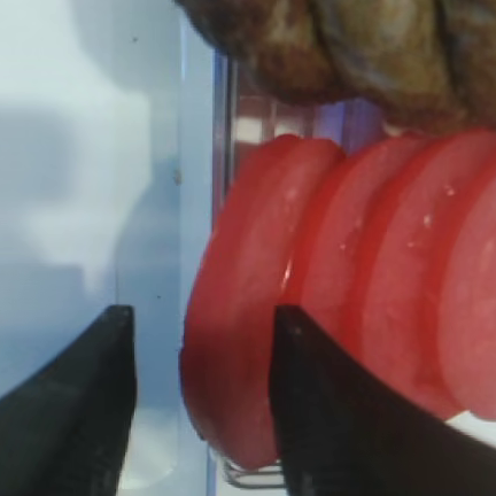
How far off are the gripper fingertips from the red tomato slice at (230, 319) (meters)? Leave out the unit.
0.016
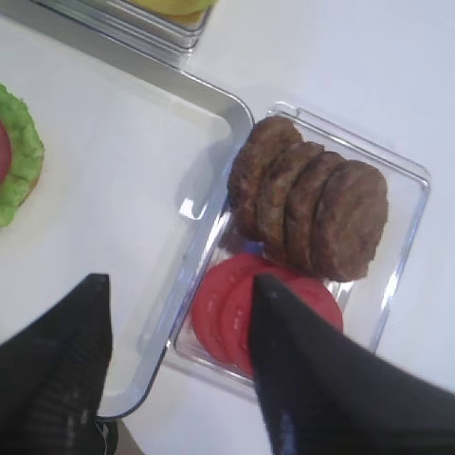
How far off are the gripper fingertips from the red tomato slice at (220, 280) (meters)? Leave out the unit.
0.193
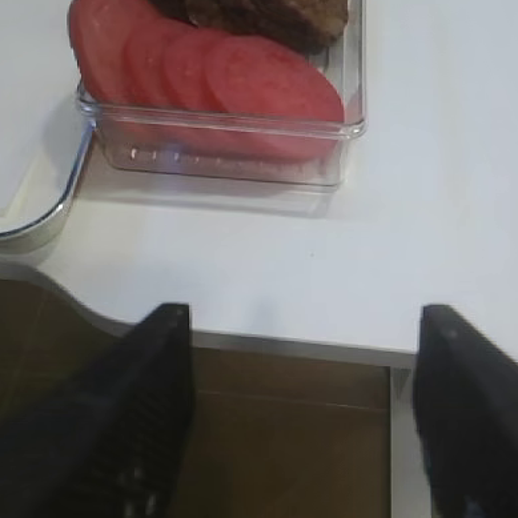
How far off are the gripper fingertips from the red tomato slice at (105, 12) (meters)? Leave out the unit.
0.245
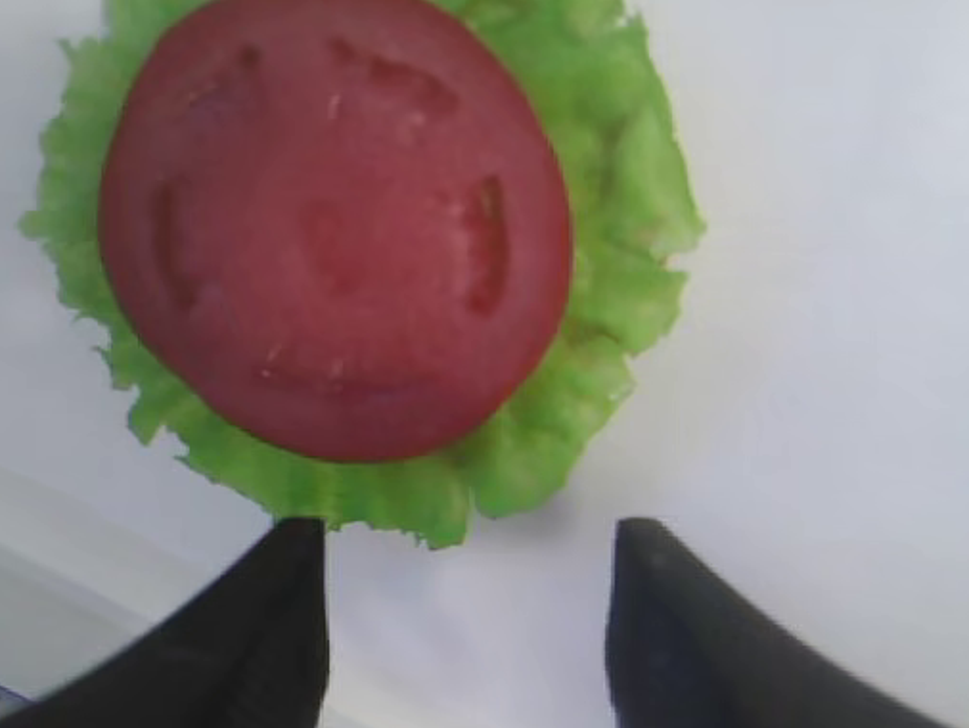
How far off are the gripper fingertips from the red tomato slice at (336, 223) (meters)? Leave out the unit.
0.067
